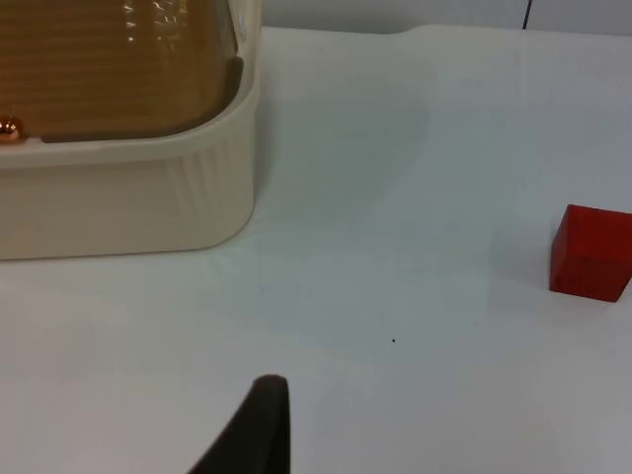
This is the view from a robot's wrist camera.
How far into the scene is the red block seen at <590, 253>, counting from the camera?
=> Roughly 16.9 in
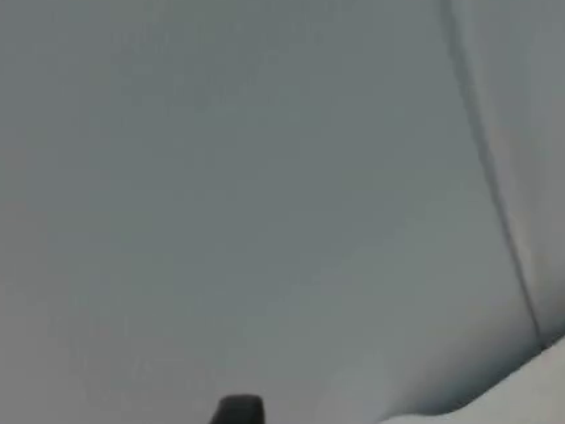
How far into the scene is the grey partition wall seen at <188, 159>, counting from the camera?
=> Roughly 14.5 in
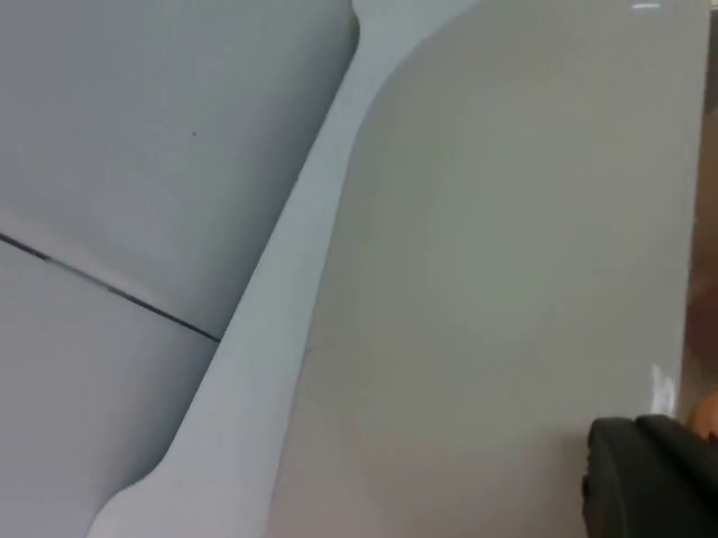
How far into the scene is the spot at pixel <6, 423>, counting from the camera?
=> Roughly 15.1 in
